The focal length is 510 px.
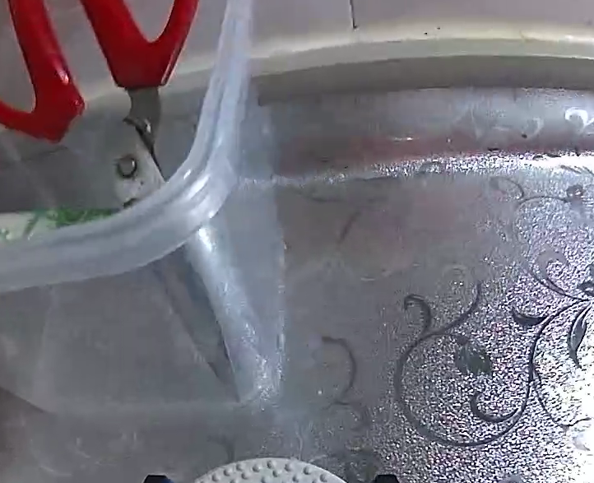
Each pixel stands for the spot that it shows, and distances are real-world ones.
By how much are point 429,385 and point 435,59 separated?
10.5 centimetres

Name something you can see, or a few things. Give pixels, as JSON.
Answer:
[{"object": "clear plastic tub", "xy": [122, 256]}]

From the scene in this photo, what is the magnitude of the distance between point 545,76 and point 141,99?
13.5cm

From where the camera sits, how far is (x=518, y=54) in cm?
15.6

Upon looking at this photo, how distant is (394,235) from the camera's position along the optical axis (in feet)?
0.569

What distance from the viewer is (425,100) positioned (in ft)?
0.552

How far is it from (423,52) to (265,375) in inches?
4.62

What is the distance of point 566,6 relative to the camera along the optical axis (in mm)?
148

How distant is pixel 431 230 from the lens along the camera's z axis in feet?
0.567

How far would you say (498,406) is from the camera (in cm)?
13.1

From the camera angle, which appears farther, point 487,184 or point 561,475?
point 487,184

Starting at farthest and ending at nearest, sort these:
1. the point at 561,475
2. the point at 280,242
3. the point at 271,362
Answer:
the point at 280,242 > the point at 271,362 > the point at 561,475

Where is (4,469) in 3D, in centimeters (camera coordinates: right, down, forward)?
(-10.0, 7.3, 13.7)

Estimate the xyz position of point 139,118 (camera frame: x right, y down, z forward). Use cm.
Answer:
(-3.9, -3.3, 12.1)

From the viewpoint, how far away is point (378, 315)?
0.155 meters

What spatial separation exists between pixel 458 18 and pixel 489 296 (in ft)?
0.310

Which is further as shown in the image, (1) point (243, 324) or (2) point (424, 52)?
(2) point (424, 52)

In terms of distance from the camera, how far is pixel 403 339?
0.489 feet
